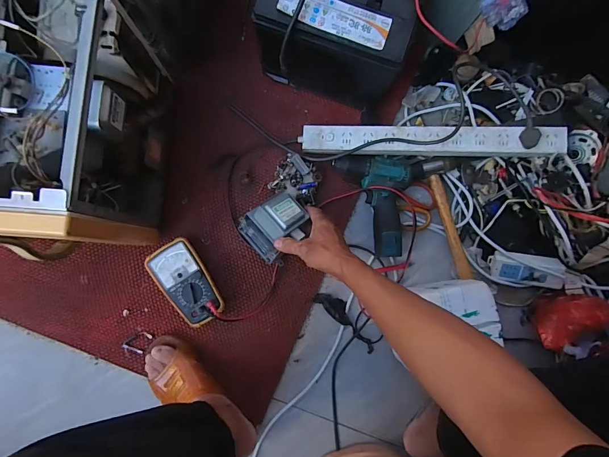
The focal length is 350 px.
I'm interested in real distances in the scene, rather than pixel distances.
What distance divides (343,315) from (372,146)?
1.126 feet

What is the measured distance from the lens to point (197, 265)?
676 mm

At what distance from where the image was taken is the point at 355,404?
70.8 cm

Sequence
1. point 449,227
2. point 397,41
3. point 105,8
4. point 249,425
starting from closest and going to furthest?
point 105,8 < point 397,41 < point 249,425 < point 449,227

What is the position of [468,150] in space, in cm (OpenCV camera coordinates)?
(31.7, -14.9, 68.2)

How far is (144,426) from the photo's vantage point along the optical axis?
0.392 meters

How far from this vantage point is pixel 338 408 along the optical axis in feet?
2.325

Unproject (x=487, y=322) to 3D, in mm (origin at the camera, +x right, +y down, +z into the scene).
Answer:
(309, 159, 600)

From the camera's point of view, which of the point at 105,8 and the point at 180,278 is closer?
the point at 105,8

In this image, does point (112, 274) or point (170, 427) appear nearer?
point (170, 427)

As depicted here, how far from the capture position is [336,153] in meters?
0.705

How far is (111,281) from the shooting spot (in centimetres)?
70.4

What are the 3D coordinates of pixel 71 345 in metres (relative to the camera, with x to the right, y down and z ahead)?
(-0.453, 0.227, 0.689)

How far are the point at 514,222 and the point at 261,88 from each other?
1.917 ft

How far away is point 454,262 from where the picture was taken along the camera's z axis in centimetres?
72.0

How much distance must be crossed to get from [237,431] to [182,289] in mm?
277

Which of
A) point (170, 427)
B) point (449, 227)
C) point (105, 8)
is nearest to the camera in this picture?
point (170, 427)

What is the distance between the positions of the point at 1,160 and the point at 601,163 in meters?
0.954

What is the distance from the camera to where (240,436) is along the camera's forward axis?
0.643 metres

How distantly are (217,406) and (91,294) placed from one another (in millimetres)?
331

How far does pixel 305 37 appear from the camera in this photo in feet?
1.850

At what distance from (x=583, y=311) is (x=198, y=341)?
0.700 metres

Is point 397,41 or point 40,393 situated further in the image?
point 40,393
